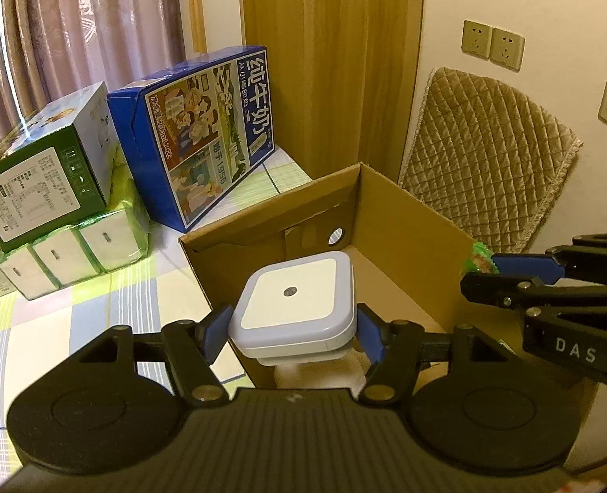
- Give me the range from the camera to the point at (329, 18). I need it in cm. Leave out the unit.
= 48.7
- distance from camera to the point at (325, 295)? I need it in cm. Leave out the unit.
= 13.6
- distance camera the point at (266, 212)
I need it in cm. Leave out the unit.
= 27.1
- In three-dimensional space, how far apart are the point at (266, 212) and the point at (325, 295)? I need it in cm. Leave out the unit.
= 15.3
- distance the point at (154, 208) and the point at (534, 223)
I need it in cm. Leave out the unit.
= 73.4
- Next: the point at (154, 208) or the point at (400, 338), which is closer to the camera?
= point at (400, 338)
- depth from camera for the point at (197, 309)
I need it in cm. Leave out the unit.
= 33.7
